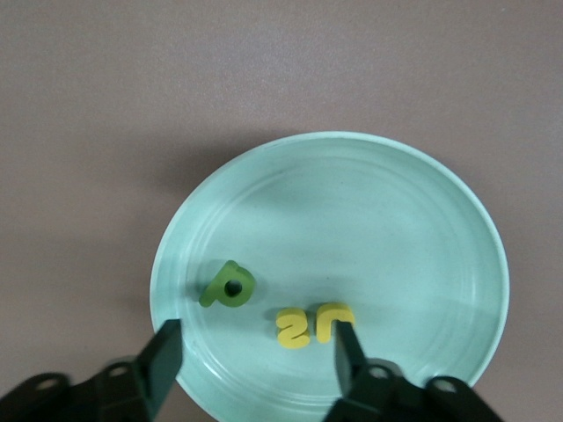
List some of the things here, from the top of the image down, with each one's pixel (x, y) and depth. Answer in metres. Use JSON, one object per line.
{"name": "light green plate", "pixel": [373, 225], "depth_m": 0.197}
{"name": "green letter", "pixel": [233, 286], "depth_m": 0.205}
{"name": "yellow letter", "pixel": [326, 313], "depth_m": 0.206}
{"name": "yellow letter", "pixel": [293, 333], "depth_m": 0.209}

